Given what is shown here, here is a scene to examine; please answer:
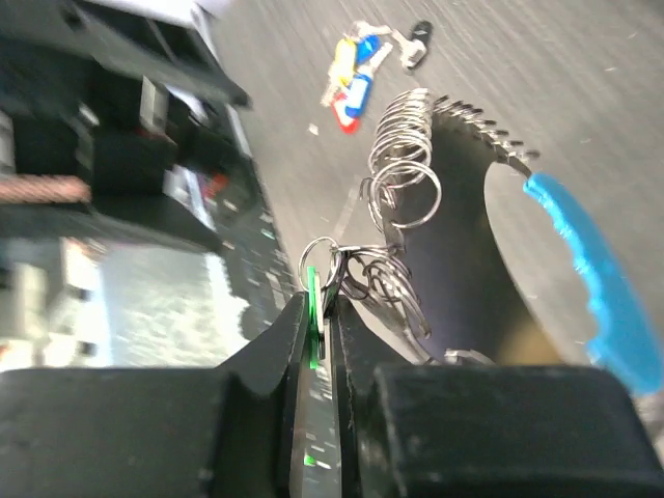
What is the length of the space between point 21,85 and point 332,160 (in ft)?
0.998

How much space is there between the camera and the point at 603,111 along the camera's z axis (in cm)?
29.6

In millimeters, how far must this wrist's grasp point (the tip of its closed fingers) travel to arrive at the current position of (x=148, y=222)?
127

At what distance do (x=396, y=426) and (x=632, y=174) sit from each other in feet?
1.077

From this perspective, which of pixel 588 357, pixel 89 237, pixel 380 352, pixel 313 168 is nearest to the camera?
pixel 380 352

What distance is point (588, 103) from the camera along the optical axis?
11.92 inches

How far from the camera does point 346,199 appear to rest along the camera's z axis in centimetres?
43.7

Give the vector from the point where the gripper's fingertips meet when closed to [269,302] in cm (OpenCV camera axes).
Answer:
(-6.6, 4.0, 33.8)

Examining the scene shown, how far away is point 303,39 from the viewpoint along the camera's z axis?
20.25 inches

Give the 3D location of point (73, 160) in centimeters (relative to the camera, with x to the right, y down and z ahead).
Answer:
(-14.6, -5.4, 23.3)

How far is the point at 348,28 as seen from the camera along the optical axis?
0.469 meters

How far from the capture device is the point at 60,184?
228 millimetres

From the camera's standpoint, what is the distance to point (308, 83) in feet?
1.634

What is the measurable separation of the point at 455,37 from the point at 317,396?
1.241 feet

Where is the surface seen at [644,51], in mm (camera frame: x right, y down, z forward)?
(225, -143, 285)

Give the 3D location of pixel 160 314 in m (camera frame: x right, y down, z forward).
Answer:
(-0.260, 0.096, 0.635)

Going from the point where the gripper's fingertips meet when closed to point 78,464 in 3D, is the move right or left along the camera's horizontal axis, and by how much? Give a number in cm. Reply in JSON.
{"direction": "left", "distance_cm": 1.6}

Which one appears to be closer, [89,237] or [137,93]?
[89,237]

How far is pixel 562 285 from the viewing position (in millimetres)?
298

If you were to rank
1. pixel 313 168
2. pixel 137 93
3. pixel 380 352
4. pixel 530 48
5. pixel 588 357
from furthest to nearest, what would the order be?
pixel 313 168 → pixel 530 48 → pixel 588 357 → pixel 137 93 → pixel 380 352

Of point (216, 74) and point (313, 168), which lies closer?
point (216, 74)

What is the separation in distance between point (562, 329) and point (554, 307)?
0.054 ft

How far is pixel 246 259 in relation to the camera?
0.523 metres

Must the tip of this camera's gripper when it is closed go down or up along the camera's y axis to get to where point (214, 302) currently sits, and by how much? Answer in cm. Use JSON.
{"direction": "down", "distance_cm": 4.8}

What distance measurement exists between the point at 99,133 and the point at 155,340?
1.567ft

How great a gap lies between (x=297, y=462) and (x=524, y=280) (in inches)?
11.12
